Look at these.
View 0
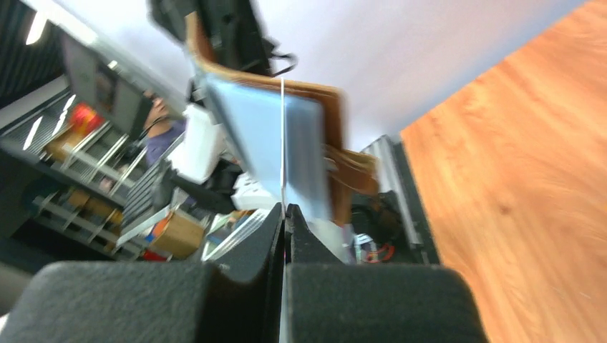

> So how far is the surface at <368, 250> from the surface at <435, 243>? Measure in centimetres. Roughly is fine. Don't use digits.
fourteen centimetres
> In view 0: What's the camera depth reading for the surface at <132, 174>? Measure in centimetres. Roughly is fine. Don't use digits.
four hundred twenty-three centimetres
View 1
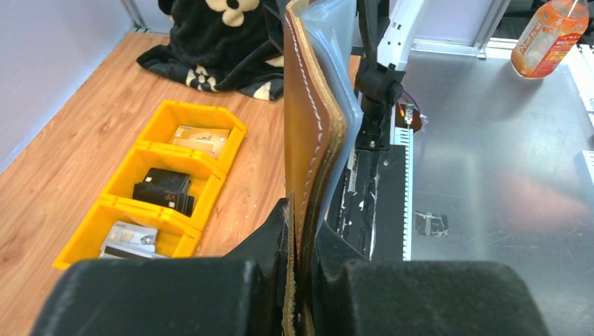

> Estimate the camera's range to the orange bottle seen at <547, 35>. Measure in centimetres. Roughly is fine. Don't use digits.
sixty-four centimetres
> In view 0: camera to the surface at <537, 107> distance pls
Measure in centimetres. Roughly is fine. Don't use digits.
fifty-one centimetres
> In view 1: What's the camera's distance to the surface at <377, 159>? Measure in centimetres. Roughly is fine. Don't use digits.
sixty-two centimetres
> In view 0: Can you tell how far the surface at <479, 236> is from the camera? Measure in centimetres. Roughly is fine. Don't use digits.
forty-six centimetres
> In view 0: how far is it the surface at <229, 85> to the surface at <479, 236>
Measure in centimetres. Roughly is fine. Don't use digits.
forty-six centimetres
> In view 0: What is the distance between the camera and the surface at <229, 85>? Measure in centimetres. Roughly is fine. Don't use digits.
fourteen centimetres
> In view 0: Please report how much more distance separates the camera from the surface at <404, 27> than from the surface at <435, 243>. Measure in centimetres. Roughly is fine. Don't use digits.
fourteen centimetres
